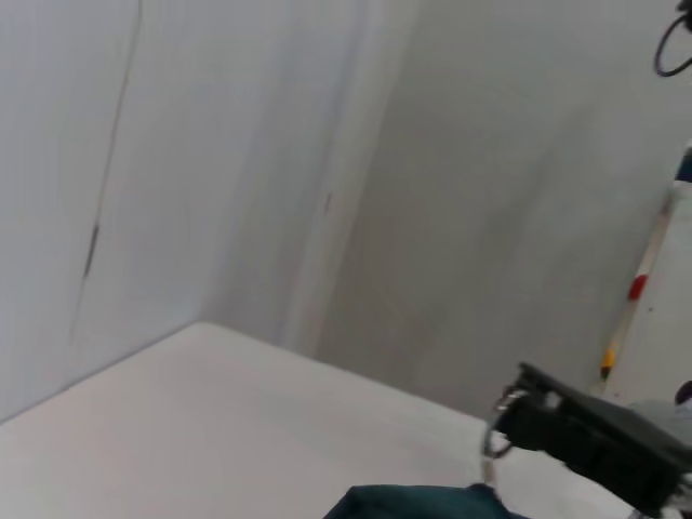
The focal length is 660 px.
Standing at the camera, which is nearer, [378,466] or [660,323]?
[378,466]

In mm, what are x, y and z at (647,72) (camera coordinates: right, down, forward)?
(681, -419, 1470)

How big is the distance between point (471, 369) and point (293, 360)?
38.09 inches

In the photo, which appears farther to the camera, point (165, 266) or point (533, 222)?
point (533, 222)

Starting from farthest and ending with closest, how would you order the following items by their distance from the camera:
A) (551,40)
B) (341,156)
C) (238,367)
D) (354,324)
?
(354,324) → (551,40) → (341,156) → (238,367)

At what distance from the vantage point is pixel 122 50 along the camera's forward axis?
18.86 inches

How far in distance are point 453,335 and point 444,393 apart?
153 mm

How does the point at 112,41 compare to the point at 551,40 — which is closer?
the point at 112,41

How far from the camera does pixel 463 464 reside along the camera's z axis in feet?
2.163

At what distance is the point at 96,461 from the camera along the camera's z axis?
0.489 metres

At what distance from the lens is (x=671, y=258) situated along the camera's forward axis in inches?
60.99

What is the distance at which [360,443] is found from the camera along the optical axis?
636 mm

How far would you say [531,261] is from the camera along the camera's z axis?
1583mm

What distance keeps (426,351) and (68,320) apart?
4.035 ft

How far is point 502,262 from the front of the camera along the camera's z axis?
159.4 centimetres

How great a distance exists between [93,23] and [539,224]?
1.295m

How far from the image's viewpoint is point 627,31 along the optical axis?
1.461 metres

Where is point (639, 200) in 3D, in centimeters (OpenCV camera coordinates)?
(68.8, -14.2, 152.2)

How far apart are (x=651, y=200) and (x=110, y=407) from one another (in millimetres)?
1342

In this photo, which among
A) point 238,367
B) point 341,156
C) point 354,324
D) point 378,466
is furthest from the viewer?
point 354,324

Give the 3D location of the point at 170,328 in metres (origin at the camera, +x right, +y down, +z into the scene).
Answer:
(-0.187, 0.073, 0.732)

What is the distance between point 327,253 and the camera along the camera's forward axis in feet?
4.632

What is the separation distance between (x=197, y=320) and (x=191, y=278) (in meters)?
0.081
